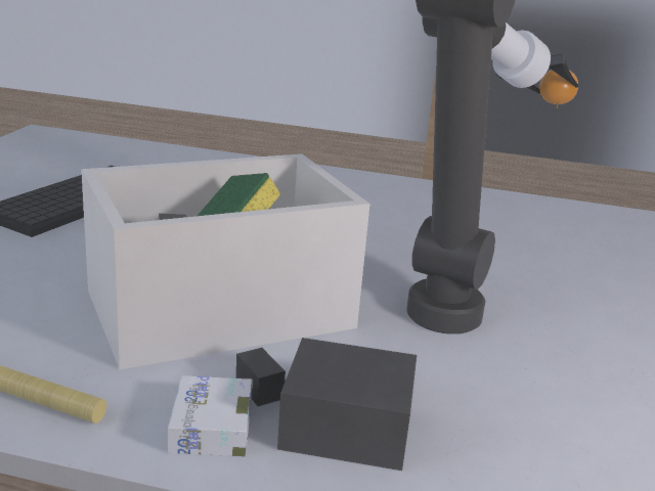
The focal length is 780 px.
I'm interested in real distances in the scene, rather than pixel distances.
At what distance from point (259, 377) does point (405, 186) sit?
782mm

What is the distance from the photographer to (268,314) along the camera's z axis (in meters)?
0.92

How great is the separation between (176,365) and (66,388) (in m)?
0.14

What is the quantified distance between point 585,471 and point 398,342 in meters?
0.28

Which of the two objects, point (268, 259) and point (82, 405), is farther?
point (268, 259)

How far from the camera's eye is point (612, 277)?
46.93 inches

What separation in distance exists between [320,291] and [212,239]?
16.2cm

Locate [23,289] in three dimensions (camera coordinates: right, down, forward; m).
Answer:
(-0.401, 0.059, 1.016)

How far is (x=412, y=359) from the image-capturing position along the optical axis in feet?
2.63

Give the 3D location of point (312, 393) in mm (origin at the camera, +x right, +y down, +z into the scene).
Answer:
(-14, 140, 734)

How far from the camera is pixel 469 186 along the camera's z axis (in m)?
0.91

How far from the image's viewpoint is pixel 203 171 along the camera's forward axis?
1016 mm

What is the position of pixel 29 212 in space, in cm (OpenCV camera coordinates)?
(-46.9, -5.2, 121.3)

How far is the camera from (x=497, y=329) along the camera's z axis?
1.01 meters

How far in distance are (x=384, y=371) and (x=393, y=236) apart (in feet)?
1.71

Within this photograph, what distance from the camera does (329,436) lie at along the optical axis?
742 millimetres

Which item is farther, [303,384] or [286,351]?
[286,351]

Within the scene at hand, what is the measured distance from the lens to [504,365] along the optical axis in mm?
934

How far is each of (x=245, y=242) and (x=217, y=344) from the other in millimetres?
130

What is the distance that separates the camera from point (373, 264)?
1.17 m
